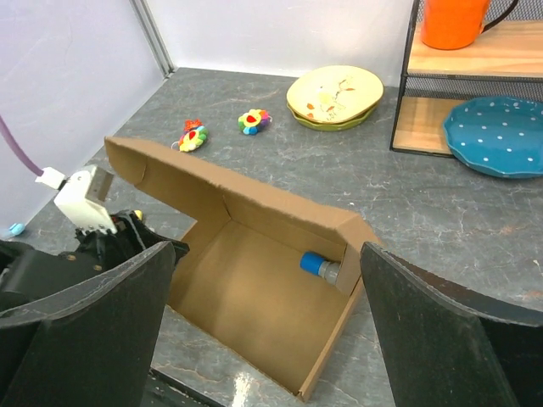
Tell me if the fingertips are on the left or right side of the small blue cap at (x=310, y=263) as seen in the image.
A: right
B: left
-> B: left
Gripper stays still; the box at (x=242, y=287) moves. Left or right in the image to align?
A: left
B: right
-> B: right
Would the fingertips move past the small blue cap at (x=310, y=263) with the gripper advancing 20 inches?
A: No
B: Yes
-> B: Yes
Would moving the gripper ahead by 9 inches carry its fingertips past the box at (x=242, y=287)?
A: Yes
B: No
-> A: Yes
